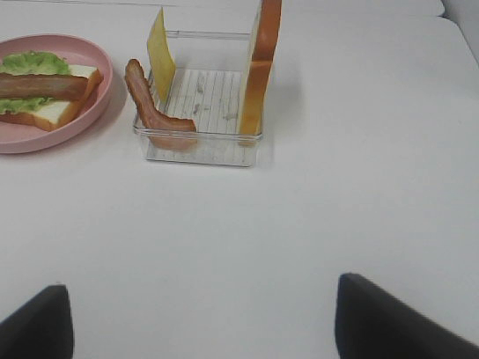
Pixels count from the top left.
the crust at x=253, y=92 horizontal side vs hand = right
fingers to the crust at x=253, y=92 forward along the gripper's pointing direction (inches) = 13.3
